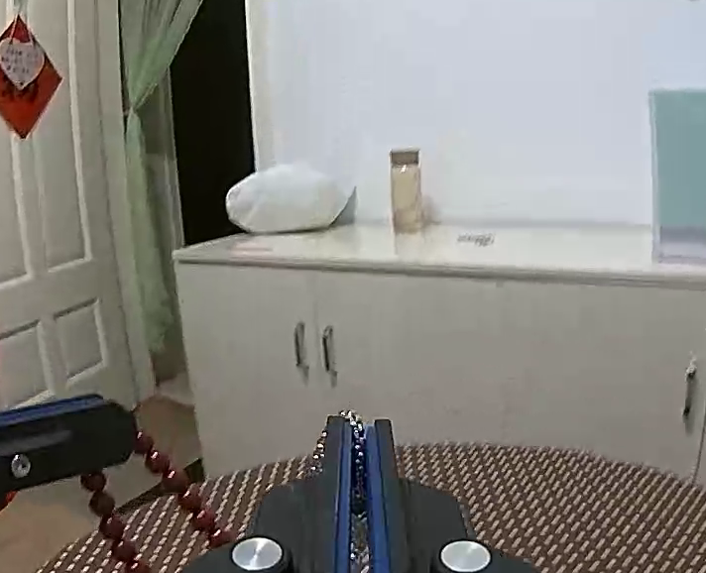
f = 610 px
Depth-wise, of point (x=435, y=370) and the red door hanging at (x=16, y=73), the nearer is point (x=435, y=370).
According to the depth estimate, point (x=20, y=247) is 1.82 m from the camera.
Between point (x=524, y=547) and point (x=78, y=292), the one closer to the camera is point (x=524, y=547).
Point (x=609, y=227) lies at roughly 1.31 m from the camera.
